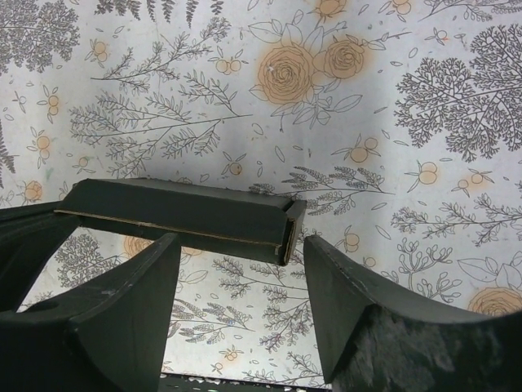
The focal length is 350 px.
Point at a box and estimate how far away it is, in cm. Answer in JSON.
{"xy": [238, 224], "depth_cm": 17.7}
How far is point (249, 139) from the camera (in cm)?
26.2
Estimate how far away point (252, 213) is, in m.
0.181
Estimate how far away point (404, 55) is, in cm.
23.4
